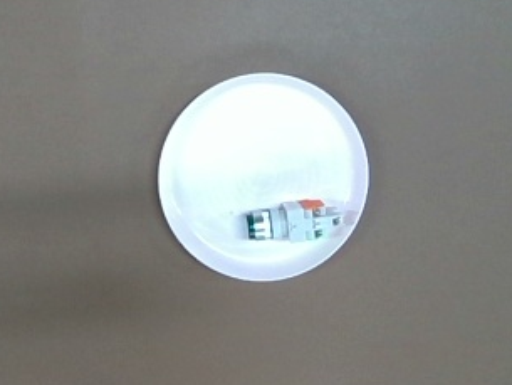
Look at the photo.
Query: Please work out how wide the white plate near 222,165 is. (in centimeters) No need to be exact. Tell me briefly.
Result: Just about 18 cm.
